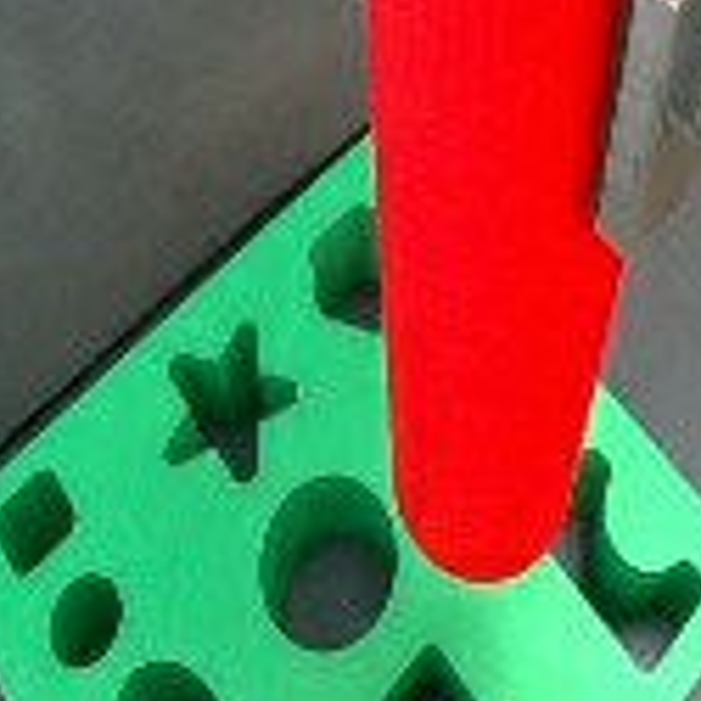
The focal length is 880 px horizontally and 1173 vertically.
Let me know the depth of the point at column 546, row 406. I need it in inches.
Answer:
around 7.0 inches
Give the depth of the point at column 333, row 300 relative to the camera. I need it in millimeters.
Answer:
around 434 millimeters
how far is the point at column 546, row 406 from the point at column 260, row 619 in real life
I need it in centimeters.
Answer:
around 18.8 centimeters
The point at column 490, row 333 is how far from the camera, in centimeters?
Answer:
around 15.8 centimeters
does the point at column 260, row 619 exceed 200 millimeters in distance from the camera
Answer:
yep
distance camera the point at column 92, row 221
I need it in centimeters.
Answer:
around 43.0 centimeters
